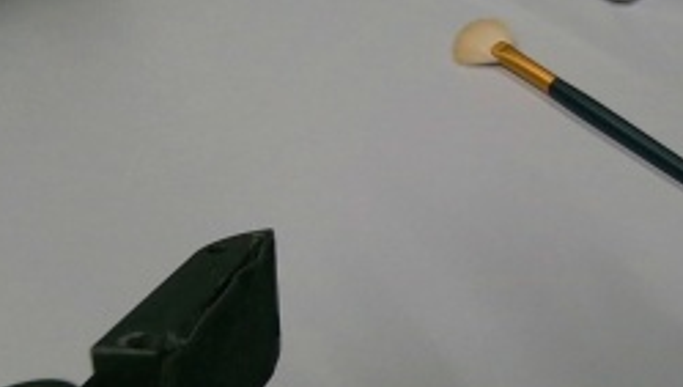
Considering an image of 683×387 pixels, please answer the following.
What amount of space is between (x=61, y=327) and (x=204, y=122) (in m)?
0.100

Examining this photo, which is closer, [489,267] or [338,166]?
[489,267]

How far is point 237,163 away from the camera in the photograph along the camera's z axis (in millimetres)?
239

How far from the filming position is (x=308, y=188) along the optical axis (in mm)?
222

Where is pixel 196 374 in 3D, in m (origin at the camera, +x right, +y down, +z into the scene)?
(-0.017, 0.021, 0.072)

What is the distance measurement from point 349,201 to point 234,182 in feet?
0.154

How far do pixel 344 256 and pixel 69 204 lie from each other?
0.370 ft

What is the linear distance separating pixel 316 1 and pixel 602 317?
22.5 centimetres

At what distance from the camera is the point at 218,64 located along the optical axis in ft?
0.960

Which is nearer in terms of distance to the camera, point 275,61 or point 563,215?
point 563,215

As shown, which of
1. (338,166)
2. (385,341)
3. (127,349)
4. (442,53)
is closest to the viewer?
(127,349)

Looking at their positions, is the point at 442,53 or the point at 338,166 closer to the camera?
the point at 338,166

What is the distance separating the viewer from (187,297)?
7.8cm

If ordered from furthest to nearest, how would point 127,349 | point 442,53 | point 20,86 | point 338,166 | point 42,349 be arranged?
point 20,86 → point 442,53 → point 338,166 → point 42,349 → point 127,349

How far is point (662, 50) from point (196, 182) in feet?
0.653

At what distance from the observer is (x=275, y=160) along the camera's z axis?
9.32 inches

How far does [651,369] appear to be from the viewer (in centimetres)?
14.7

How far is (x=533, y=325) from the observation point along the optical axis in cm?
16.3

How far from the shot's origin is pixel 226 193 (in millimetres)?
229

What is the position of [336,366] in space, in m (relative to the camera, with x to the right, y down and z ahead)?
(-0.001, 0.049, 0.169)

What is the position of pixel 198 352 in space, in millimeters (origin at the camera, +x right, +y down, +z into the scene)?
(-16, 19, 72)

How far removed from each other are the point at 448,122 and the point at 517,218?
2.23 inches

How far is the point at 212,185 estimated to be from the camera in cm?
23.4
